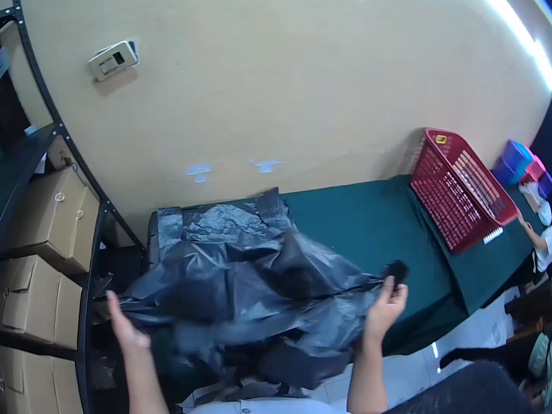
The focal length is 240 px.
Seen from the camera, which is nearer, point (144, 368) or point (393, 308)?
point (144, 368)

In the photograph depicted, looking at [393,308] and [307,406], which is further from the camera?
[393,308]

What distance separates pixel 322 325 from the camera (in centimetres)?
34.7

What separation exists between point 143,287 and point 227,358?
0.195 metres

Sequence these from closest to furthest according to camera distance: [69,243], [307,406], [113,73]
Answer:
1. [307,406]
2. [113,73]
3. [69,243]

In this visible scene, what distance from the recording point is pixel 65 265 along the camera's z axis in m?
0.441

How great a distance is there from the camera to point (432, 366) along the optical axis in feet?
5.348

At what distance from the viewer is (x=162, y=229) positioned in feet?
2.618

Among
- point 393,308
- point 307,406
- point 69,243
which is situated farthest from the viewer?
point 69,243

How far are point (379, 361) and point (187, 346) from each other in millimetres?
346

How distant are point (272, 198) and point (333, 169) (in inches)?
11.06

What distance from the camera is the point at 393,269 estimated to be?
390 mm

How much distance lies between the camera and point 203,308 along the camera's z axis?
32.8cm

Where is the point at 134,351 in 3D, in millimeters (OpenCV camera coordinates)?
(-235, 247, 290)

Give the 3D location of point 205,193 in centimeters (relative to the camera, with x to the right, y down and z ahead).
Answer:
(-27.6, -5.5, 90.3)

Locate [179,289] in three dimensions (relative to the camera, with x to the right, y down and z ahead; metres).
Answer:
(-0.147, 0.128, 0.327)

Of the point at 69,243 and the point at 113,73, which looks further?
the point at 69,243

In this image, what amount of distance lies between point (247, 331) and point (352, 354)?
8.30 inches

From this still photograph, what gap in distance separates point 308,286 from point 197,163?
2.032ft

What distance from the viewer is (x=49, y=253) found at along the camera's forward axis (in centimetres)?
38.2

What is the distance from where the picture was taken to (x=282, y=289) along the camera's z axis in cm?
34.9

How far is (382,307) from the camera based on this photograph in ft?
1.217

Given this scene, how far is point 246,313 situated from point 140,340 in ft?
0.655
